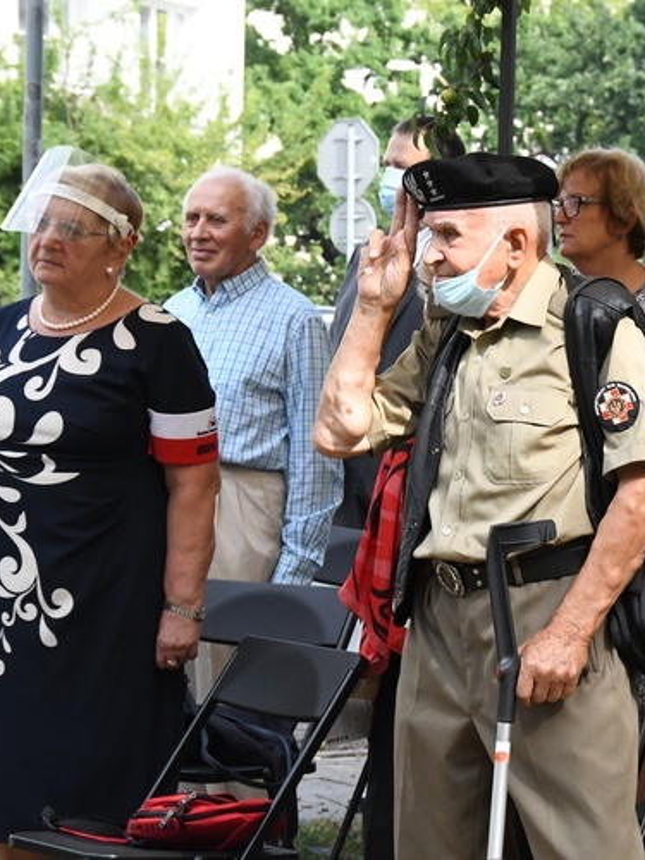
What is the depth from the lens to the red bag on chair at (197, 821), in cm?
449.2
